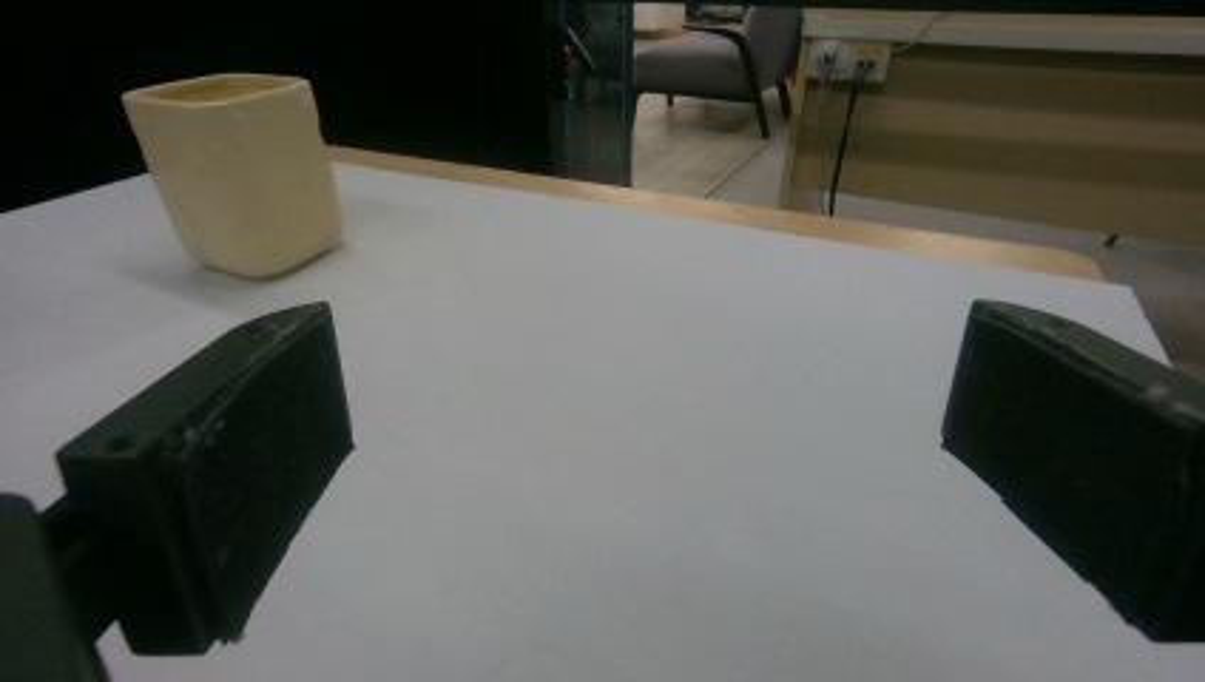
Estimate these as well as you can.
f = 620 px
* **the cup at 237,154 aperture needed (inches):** 4.1
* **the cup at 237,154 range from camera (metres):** 0.352
